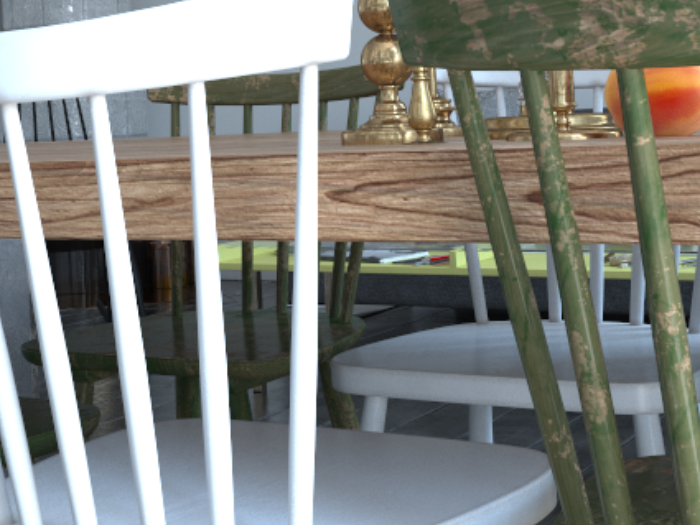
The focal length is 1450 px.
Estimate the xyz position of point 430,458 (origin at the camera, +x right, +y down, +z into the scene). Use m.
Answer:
(0.07, 0.17, 1.32)

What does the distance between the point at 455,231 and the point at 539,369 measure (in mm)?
104

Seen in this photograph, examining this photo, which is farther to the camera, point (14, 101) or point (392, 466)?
point (392, 466)

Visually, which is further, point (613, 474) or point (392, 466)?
point (392, 466)

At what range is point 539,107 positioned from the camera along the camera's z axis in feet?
2.85

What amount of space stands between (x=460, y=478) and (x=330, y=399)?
0.90 meters

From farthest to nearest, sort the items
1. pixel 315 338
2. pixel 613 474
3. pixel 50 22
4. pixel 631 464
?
pixel 50 22 > pixel 631 464 > pixel 315 338 > pixel 613 474

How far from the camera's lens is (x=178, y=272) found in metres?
2.28

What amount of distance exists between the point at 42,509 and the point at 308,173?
396 millimetres

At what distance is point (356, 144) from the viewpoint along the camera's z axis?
1.42m

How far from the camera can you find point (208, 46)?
3.06ft

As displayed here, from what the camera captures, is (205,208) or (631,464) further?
(631,464)

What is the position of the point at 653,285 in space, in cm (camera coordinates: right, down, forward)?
(17, 1, 85)

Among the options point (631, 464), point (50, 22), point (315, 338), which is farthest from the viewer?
point (50, 22)

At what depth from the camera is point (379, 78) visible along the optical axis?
4.70 feet

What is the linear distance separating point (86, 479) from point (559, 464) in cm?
33

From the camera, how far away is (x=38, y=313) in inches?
40.1

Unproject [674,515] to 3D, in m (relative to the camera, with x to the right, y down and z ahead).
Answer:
(0.23, 0.18, 1.12)

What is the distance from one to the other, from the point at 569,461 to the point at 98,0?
569 cm

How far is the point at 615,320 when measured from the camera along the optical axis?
5132 mm

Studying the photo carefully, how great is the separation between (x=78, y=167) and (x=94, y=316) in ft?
15.0

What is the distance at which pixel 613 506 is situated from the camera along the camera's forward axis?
0.93 m

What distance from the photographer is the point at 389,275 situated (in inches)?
199
